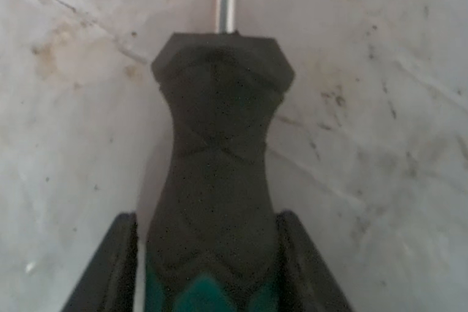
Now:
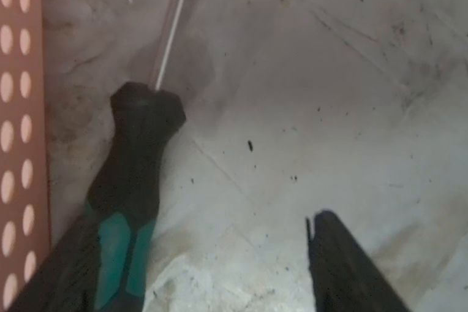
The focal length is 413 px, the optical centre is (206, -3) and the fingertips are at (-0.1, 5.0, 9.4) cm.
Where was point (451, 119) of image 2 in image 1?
[443, 248]
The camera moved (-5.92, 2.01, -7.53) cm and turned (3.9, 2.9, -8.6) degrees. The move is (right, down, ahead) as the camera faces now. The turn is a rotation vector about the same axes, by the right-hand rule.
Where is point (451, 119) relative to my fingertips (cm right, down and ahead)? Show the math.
Match in image 1: (443, 248)
Lens distortion: small
Without the rotation = (443, 248) rotated by (-3.9, -2.9, 8.6) degrees = (384, 313)
Disparity in y = 313 - 119 = 194 px
Pixels from centre = 313 - (-3) = 316 px
Depth = (focal length × move down - pixels from centre × move ahead) / disparity = (413 × 2.01 - 316 × (-7.53)) / 194 = (830.13 - (-2379.48)) / 194 = 3209.61 / 194 = 16.5 cm
Right of the camera ≈ 9.8 cm
Down from the camera ≈ 4.6 cm
From the fingertips = (right, down, depth) - fingertips = (9.8, 4.6, 16.5) - (-0.1, 5.0, 9.4) = (9.9, -0.4, 7.1) cm
Would closing now pinch that exact spot? no
